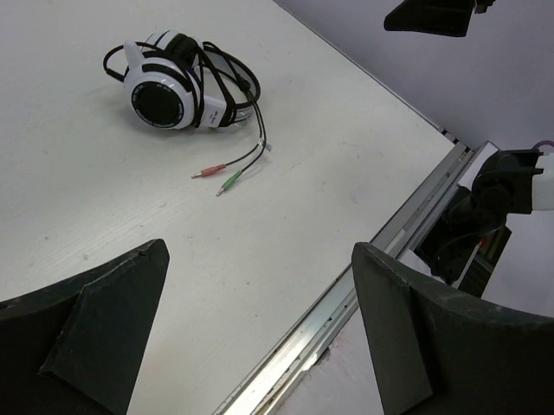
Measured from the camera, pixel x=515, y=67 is 615 millimetres away.
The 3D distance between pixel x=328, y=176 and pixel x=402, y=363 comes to 442 millimetres.
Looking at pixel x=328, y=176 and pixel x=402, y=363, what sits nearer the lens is pixel x=402, y=363.
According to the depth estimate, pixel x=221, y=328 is 355 millimetres from the camera.
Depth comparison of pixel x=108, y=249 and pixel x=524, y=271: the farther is pixel x=524, y=271.
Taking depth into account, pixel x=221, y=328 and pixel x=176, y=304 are 53 millimetres apart.
